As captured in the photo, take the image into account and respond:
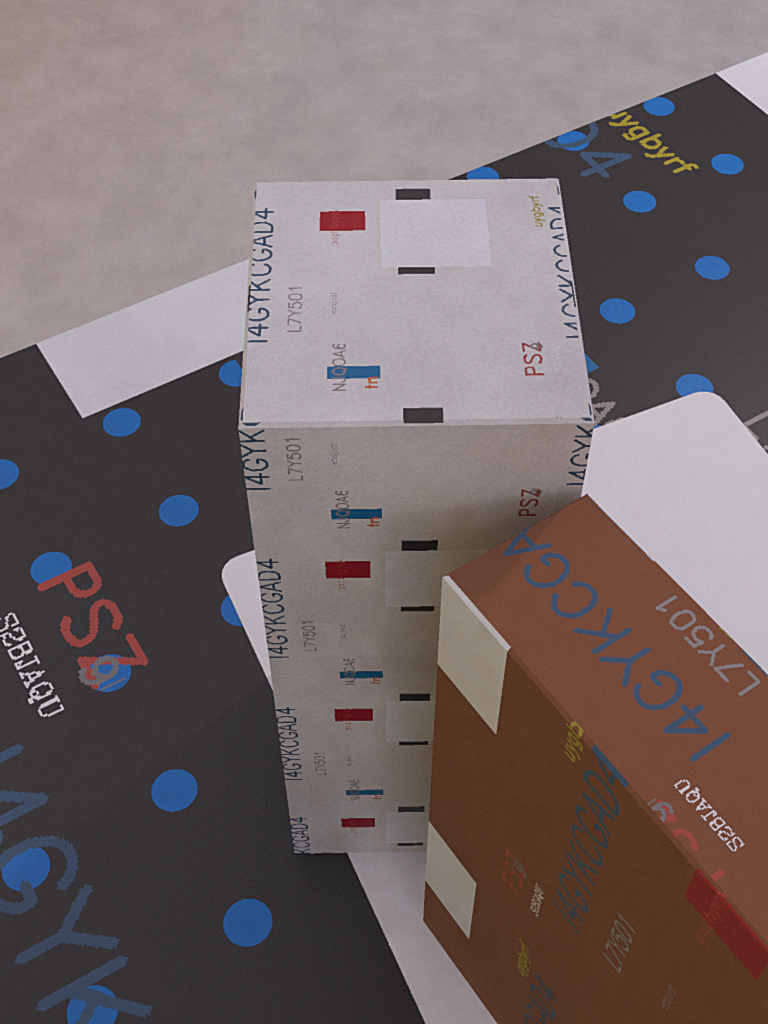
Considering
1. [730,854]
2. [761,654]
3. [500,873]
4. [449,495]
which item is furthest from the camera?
[761,654]

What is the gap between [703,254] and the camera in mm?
579

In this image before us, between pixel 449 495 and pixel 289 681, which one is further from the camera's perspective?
pixel 289 681

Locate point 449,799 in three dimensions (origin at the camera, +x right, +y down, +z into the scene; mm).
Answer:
(16, 68, 323)

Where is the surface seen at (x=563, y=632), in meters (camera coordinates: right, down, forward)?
(0.033, 0.022, 0.252)

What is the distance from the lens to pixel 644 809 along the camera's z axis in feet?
0.759

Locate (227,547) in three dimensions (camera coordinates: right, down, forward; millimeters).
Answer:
(-56, 13, 486)

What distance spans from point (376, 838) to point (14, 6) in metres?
1.887

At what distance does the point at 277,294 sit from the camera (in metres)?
0.279

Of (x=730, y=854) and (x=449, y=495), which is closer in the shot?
(x=730, y=854)

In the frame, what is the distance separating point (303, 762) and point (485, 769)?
0.088m

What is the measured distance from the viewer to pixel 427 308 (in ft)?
0.908

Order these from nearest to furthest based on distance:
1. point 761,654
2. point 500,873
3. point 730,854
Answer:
point 730,854, point 500,873, point 761,654

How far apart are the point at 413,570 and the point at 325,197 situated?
8.4cm

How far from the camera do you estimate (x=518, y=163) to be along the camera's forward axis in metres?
0.616

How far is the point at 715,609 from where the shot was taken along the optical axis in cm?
46.9

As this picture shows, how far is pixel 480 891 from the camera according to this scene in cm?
33.7

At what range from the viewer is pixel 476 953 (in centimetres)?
36.8

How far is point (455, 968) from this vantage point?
1.294 feet

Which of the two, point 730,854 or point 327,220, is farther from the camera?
point 327,220

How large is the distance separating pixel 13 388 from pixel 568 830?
0.341 metres

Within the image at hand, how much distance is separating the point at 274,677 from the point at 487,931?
8.7 centimetres

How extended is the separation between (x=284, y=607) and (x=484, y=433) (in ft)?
0.238
